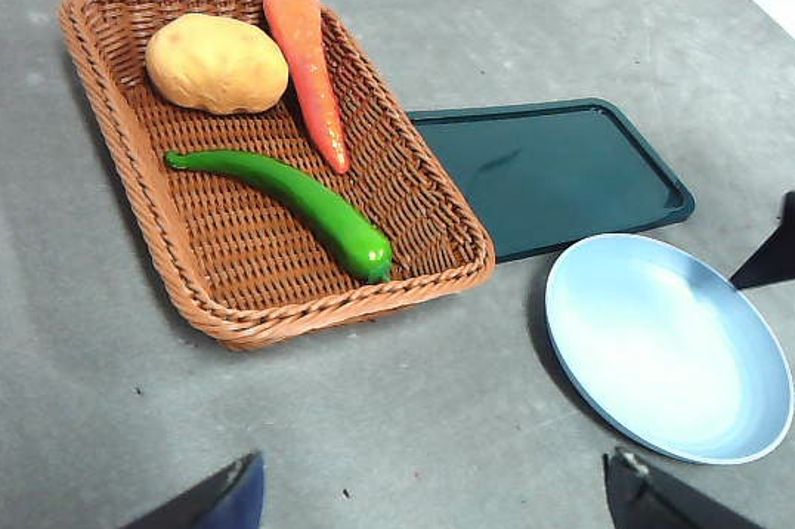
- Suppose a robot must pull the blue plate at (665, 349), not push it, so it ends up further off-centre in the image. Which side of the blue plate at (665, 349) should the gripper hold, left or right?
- Right.
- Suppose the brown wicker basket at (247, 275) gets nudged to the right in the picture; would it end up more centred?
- Yes.
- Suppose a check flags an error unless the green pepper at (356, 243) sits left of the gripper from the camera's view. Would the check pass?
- Yes.
